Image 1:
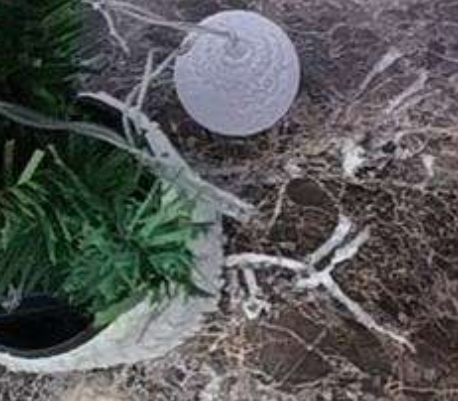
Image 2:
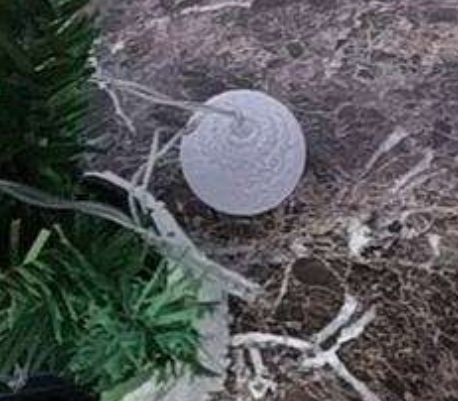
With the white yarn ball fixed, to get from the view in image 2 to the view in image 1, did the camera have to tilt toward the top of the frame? no
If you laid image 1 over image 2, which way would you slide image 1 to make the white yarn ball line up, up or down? down
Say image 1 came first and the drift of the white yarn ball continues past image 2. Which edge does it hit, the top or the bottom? the bottom
